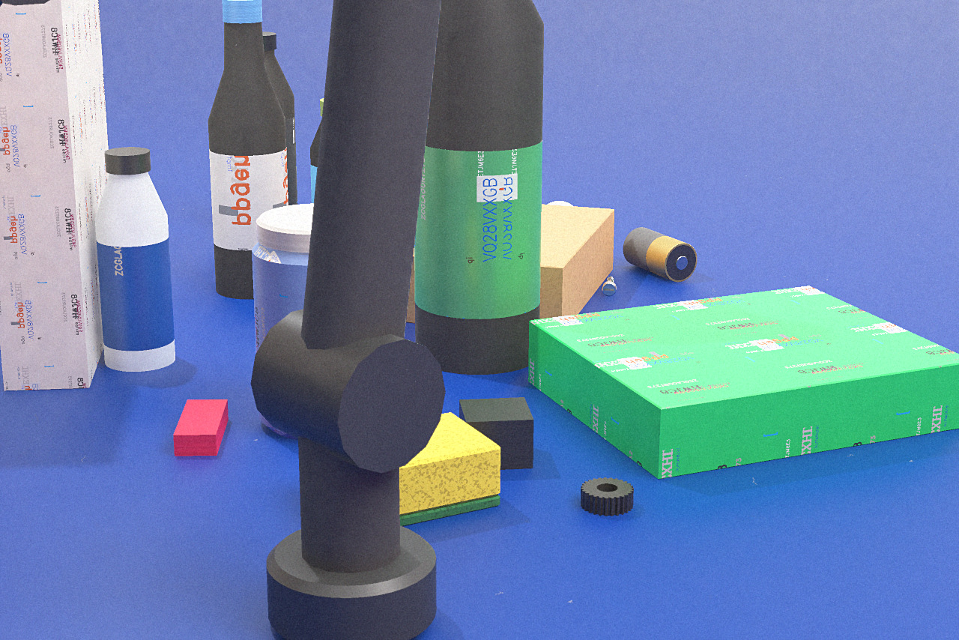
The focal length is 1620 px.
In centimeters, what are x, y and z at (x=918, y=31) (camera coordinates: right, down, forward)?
(78.1, -51.4, 288.2)

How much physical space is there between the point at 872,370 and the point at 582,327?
0.627 ft

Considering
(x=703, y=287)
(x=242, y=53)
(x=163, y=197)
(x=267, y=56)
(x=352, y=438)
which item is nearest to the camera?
(x=352, y=438)

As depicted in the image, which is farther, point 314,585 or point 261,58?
point 261,58

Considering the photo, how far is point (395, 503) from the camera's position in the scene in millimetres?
747

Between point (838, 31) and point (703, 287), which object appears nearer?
point (703, 287)

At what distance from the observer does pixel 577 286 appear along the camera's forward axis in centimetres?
122.9

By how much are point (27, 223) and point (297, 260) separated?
20.5cm

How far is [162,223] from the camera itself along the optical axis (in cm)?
109.8

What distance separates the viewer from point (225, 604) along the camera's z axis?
0.786m

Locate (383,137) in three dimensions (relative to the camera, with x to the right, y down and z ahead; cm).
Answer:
(-4.1, -7.8, 69.3)

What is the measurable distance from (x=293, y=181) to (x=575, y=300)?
1.143 feet

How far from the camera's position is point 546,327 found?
1.066 m

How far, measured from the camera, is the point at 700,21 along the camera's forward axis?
9.869 feet

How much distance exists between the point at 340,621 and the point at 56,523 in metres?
0.222

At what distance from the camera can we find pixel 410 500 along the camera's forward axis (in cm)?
86.9

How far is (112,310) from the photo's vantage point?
1.103m
